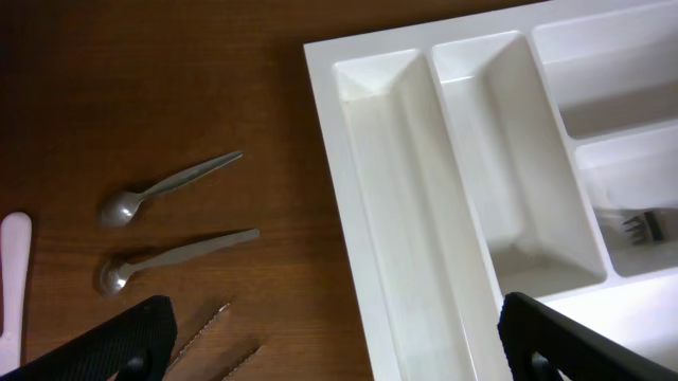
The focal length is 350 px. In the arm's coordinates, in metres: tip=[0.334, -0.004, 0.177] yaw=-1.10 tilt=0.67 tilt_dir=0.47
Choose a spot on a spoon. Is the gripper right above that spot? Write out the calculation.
Spoon: pixel (121, 205)
Going straight down, the gripper lands at: (338, 281)
Offset right in the picture ≈ -0.177 m
Offset up in the picture ≈ 0.059 m
Picture right, in the arm's axes = (cos(yaw), sin(yaw)) = (cos(-1.10), sin(-1.10)) = (0.454, -0.891)
Picture up, in the arm's axes = (-sin(yaw), cos(yaw)) = (0.891, 0.454)
Move = offset right × picture right + offset up × picture up = -0.177 × (0.454, -0.891) + 0.059 × (0.891, 0.454) = (-0.028, 0.184) m
Goal = tip + move = (0.334, -0.004) + (-0.028, 0.184) = (0.306, 0.180) m
Length of the move = √((-0.028)² + 0.184²) = 0.186 m
Lined up (within 0.02 m)? 0.186 ≥ 0.02, so no
